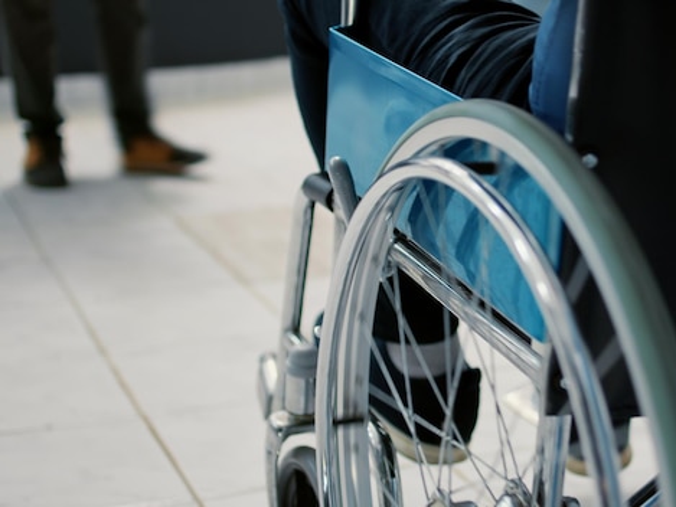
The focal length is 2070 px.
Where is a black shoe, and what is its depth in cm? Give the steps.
Position in the image: (424, 411)
Edge pixels: (369, 375), (469, 440)
Apparent span = √((469 - 369)² + (440 - 375)²) = 119 px
True span ≈ 19.1 cm
Distance = focal length · true span / apparent span = 2070 · 19.1 / 119 = 332.2 cm
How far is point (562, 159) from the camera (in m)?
2.311
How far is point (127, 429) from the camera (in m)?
3.886
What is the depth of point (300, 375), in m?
3.128
